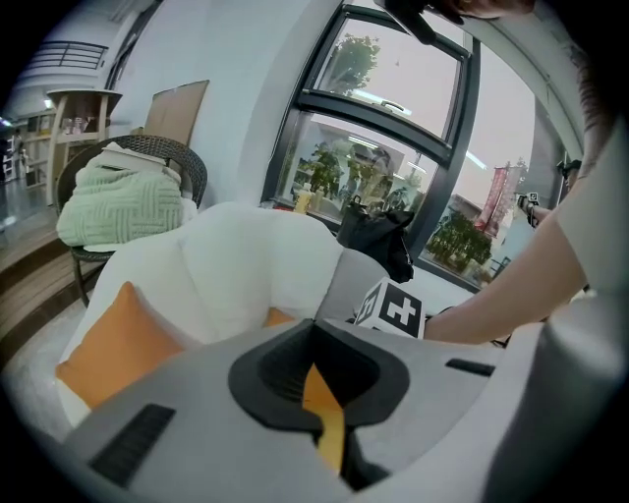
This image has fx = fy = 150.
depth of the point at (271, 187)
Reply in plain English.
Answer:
The point at (271, 187) sits 32.4 inches from the camera.
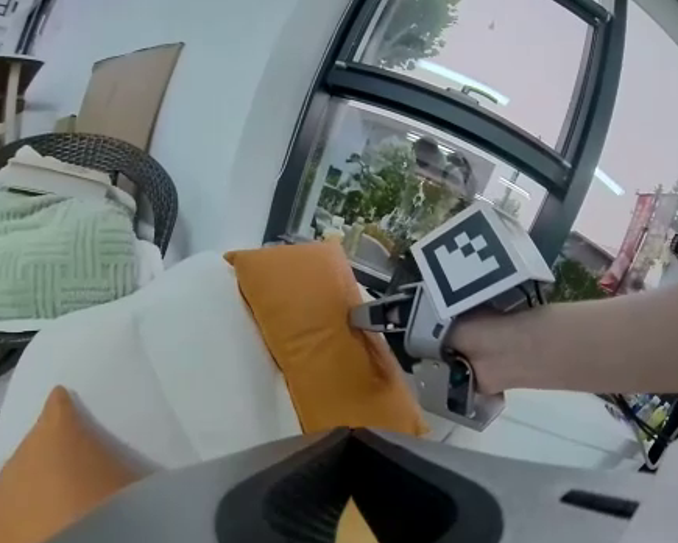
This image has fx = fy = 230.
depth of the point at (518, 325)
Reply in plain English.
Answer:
The point at (518, 325) sits 5.1 inches from the camera.
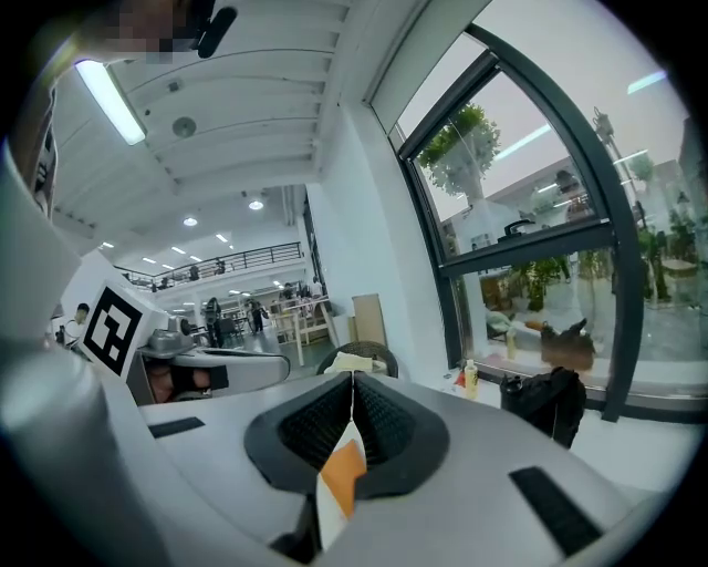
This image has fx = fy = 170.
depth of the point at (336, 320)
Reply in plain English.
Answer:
The point at (336, 320) sits 80.4 inches from the camera.
